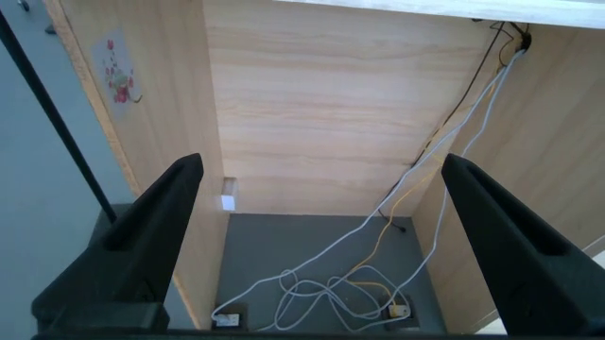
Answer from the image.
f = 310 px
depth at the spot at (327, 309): 102 centimeters.
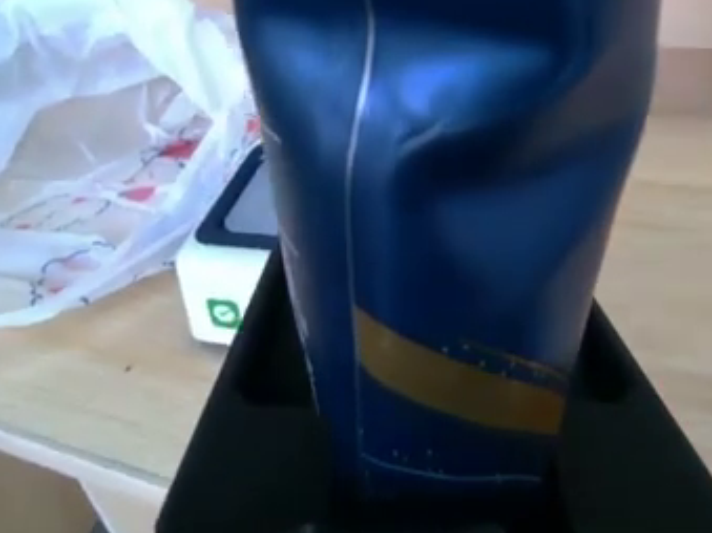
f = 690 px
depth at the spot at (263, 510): 7 centimeters.
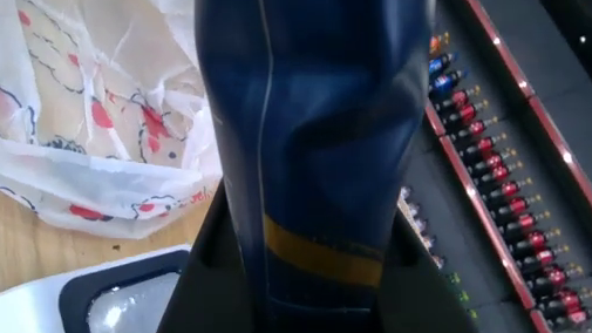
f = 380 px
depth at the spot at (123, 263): 19 centimeters.
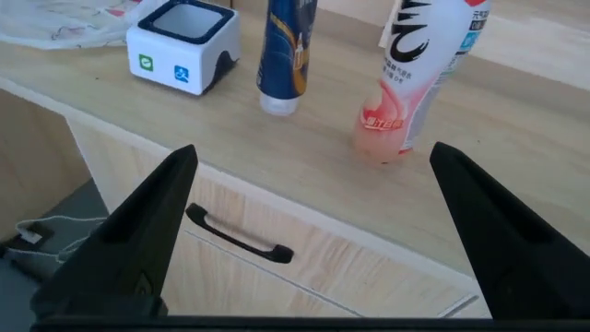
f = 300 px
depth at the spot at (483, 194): 9 centimeters.
